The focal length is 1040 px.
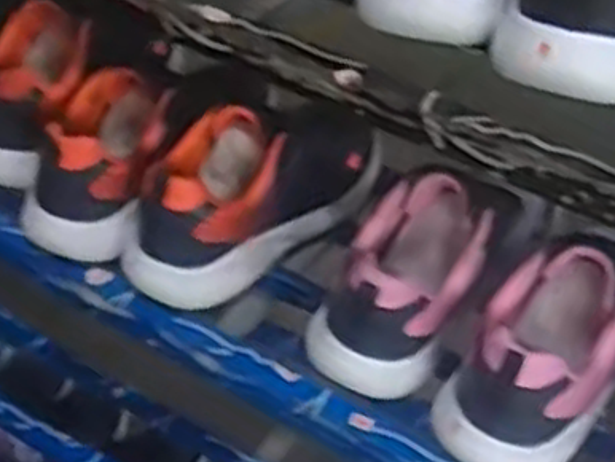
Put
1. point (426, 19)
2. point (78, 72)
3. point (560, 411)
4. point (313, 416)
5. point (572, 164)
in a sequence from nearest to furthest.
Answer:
point (572, 164), point (426, 19), point (560, 411), point (313, 416), point (78, 72)

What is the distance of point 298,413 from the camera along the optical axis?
680mm

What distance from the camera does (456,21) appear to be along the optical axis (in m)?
0.528

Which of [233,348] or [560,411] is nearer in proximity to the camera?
[560,411]

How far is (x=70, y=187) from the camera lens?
0.720 meters

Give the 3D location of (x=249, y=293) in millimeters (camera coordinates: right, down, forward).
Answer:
(-42, 45, 746)

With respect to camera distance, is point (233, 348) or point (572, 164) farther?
point (233, 348)

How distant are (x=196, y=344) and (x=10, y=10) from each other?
0.314 metres

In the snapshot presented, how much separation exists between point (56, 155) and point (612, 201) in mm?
379

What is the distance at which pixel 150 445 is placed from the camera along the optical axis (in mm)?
1178

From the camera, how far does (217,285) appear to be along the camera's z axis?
0.720 metres

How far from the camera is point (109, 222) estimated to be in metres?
0.727

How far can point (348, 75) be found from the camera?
51.7cm

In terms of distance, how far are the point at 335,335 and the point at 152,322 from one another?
5.23 inches

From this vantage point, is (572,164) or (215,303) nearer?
(572,164)

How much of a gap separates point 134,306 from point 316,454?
0.483 m

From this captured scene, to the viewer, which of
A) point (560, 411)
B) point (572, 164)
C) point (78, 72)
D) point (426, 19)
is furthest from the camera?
point (78, 72)

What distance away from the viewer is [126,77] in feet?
2.477

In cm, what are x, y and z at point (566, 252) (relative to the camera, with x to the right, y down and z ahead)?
(15.6, 1.3, 64.1)

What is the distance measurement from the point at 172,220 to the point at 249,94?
223mm

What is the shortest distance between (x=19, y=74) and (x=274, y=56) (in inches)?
11.82

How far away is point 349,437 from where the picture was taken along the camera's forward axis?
0.676 m

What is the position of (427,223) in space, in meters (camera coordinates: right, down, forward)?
(0.081, -0.005, 0.712)
